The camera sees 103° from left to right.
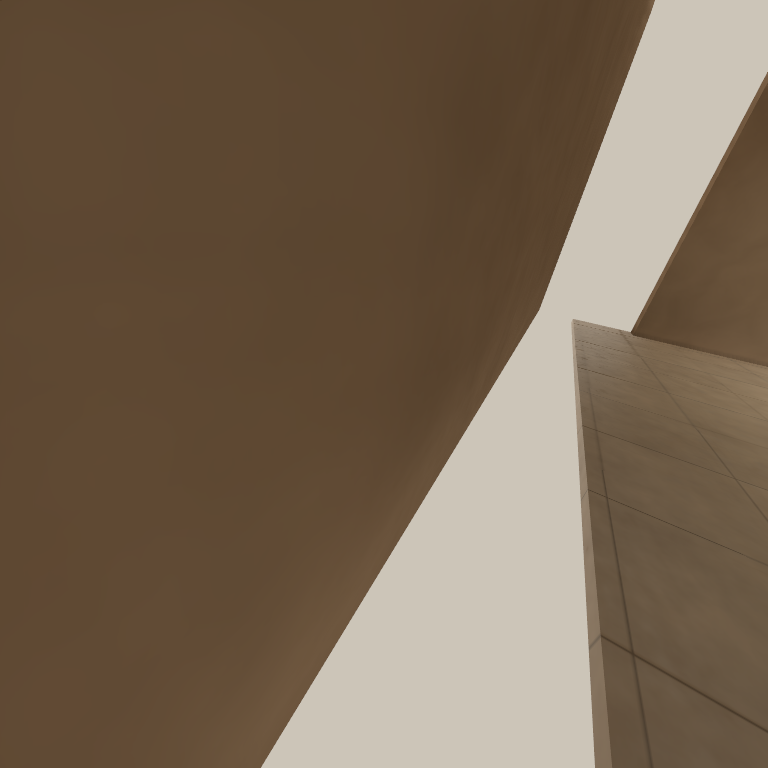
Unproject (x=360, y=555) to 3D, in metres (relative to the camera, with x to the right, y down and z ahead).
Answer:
(-0.034, 0.248, 0.440)

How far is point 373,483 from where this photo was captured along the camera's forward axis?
379 mm

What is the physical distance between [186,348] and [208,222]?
47 millimetres

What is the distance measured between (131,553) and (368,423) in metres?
0.198

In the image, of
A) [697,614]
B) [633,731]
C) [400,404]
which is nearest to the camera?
[400,404]

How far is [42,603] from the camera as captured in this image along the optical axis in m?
0.105

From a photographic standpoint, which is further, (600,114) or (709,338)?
(709,338)

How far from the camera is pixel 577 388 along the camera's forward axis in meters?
1.719

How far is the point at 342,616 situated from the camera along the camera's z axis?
18.48 inches

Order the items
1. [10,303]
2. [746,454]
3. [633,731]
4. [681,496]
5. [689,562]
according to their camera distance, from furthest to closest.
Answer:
[746,454]
[681,496]
[689,562]
[633,731]
[10,303]

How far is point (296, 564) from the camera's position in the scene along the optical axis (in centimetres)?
26.7

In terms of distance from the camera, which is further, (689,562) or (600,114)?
(600,114)

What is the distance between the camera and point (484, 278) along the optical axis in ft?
1.741

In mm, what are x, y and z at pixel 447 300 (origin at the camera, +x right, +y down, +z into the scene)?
(81, -106, 388)

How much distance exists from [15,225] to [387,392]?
0.264m

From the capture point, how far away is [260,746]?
13.62 inches

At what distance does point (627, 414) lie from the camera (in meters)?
1.464

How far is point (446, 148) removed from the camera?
247 mm

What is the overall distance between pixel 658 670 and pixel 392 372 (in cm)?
72.6

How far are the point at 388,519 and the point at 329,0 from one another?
552 mm

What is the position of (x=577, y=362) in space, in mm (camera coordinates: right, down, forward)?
(1345, -149, 2116)

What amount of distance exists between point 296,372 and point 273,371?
1.8 centimetres

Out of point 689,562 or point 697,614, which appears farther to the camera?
point 689,562
